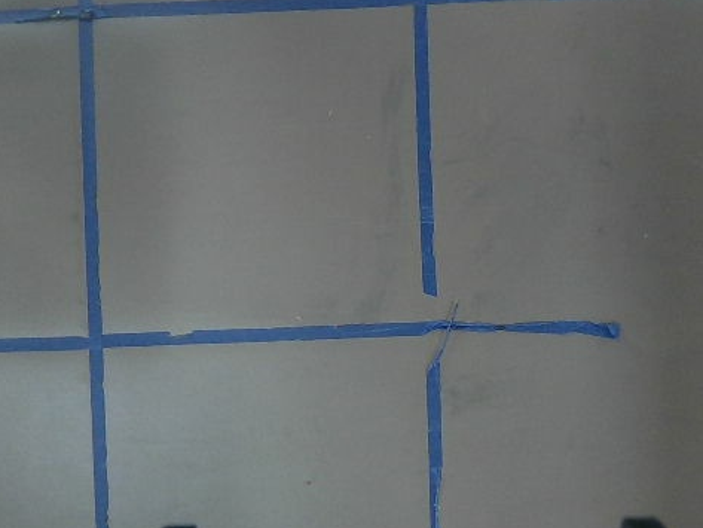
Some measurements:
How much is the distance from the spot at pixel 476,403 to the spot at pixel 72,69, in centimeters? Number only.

38.3

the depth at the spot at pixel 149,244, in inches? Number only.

19.9

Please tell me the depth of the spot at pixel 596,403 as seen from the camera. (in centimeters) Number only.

50.3

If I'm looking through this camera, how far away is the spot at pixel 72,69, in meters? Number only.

0.507

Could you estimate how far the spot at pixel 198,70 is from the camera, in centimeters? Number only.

50.7

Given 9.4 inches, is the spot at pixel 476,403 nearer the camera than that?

No.

